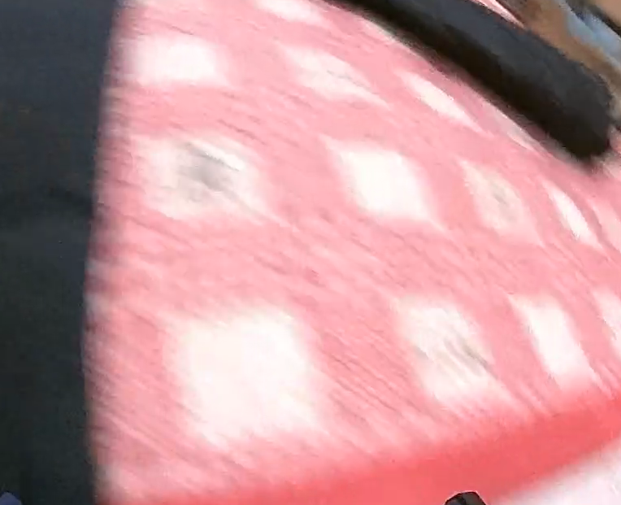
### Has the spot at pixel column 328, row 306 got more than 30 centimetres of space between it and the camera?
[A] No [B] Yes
A

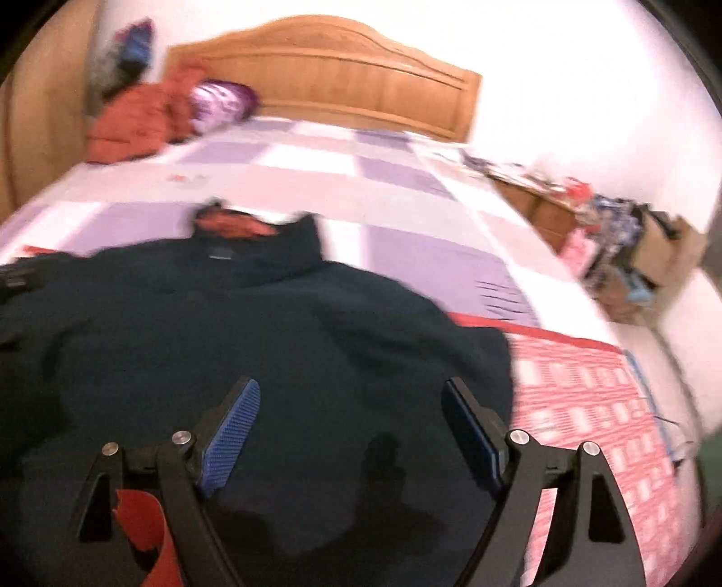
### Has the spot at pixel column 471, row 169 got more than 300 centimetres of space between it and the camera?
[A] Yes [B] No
B

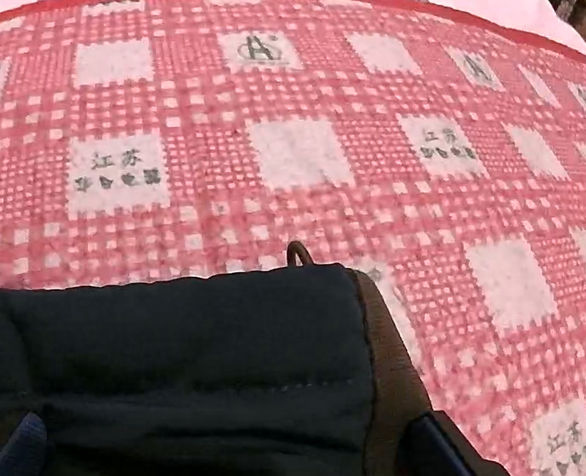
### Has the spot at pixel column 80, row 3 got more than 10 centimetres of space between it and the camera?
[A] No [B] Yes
B

